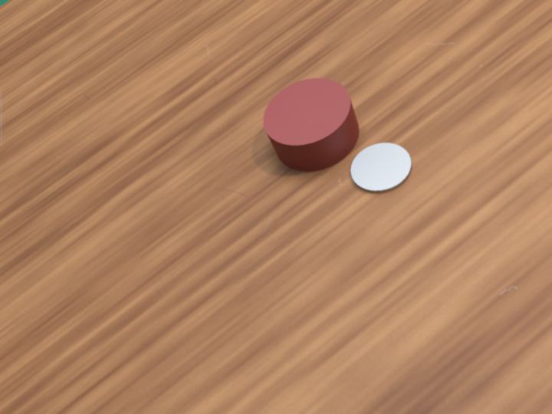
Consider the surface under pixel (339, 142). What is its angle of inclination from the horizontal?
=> 90°
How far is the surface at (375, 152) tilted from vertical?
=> 90°
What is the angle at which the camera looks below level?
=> 49°
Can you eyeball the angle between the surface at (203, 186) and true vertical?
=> 90°
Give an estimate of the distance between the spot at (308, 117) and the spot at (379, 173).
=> 0.04 m
